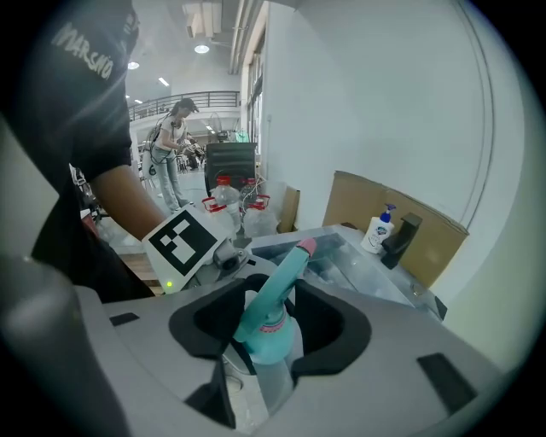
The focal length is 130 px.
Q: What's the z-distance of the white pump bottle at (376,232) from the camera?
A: Close to 0.341 m.
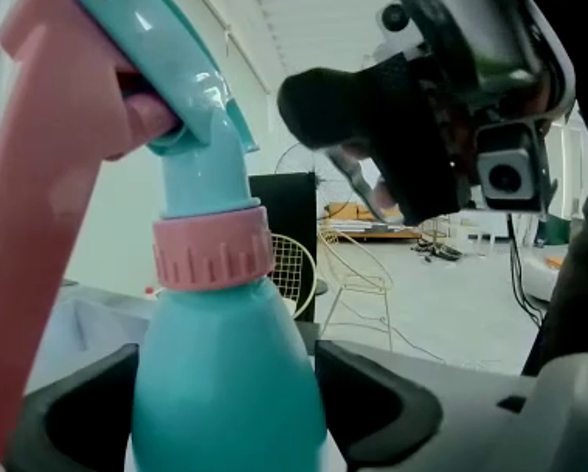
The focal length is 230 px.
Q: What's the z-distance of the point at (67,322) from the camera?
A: Close to 0.256 m.
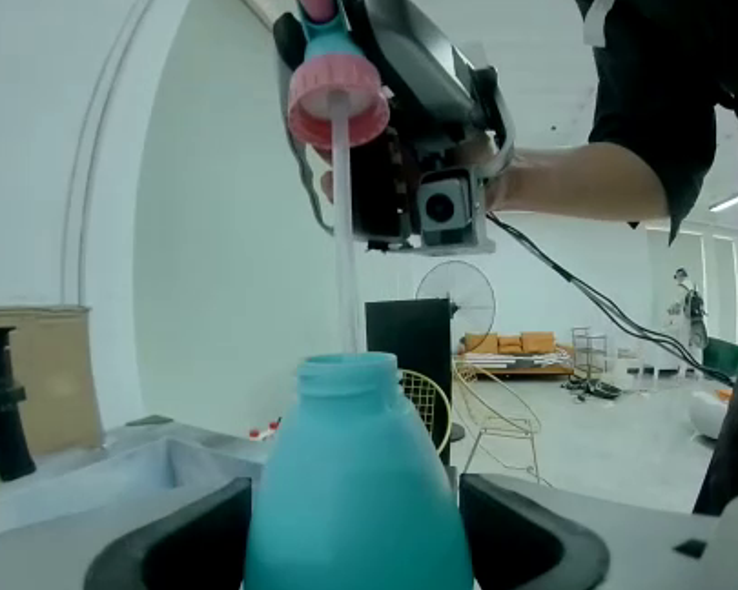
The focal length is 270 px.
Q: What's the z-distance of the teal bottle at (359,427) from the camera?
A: Close to 0.059 m.
